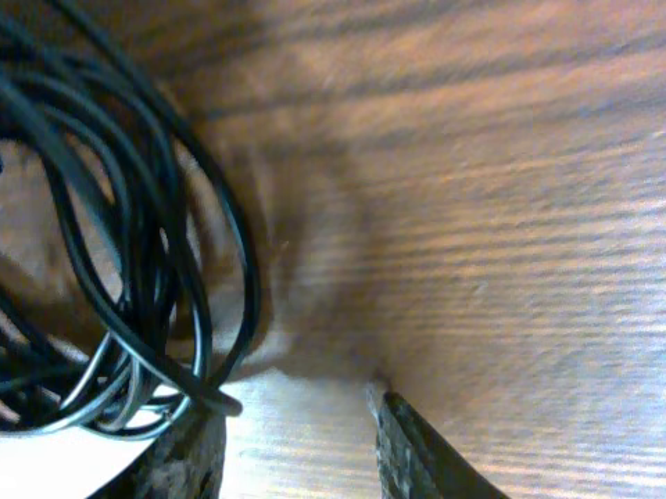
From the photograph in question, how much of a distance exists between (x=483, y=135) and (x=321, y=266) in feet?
0.132

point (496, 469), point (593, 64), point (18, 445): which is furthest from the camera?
point (18, 445)

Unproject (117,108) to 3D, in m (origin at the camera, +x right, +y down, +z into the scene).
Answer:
(-0.049, -0.032, 0.099)

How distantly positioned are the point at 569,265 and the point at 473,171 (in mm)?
23

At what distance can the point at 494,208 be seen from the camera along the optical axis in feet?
0.272

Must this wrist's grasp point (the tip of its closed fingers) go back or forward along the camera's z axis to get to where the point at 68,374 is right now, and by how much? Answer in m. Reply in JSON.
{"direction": "forward", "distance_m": 0.018}

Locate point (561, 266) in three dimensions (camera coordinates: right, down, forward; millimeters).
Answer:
(40, 3, 82)

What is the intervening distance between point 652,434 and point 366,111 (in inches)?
3.07

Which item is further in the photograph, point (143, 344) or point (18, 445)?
point (18, 445)

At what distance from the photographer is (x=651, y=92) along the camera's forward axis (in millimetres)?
72

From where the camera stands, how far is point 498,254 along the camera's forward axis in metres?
0.084

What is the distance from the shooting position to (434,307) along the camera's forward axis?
0.296ft

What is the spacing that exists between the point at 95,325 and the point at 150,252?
0.128ft

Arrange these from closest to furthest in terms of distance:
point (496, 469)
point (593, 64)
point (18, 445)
point (593, 64)
point (496, 469)
point (18, 445)

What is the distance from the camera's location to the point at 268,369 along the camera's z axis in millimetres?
105

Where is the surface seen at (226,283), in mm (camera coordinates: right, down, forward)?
(-25, 8, 104)

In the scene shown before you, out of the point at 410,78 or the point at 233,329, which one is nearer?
the point at 410,78

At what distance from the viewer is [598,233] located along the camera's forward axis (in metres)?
0.079

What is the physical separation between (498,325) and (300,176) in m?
0.048

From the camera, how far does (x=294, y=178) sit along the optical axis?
9.3 centimetres

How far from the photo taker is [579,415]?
0.087 meters

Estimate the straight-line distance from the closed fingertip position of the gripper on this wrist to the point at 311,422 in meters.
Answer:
0.012

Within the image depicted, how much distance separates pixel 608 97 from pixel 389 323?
0.180 ft

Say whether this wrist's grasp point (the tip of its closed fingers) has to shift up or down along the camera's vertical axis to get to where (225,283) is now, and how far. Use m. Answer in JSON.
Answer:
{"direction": "up", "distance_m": 0.027}

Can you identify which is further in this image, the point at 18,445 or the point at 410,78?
the point at 18,445

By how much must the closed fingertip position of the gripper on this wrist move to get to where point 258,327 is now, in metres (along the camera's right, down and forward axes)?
(-0.011, -0.016, 0.009)

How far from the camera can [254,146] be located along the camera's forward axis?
0.094 metres
